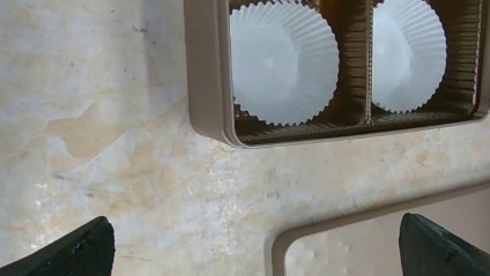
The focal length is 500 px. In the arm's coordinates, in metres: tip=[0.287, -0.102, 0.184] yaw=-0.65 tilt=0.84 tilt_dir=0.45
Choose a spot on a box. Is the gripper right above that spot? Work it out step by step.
Box: pixel (207, 59)
Going straight down, the gripper lands at: (129, 159)
Offset right in the image ~ 0.036 m
Offset up in the image ~ 0.058 m
Image right, in the arm's axes = (cos(yaw), sin(yaw)) = (cos(-0.65), sin(-0.65)) = (0.796, -0.605)
Image up, in the arm's axes = (-sin(yaw), cos(yaw)) = (0.605, 0.796)
Move = offset right * image right + offset up * image up = 0.036 * (0.796, -0.605) + 0.058 * (0.605, 0.796) = (0.064, 0.024) m
Goal = tip + move = (0.287, -0.102) + (0.064, 0.024) = (0.351, -0.078) m
Length of the move = sqrt(0.064**2 + 0.024**2) = 0.068 m
Lined up (within 0.02 m)? 0.068 >= 0.02, so no
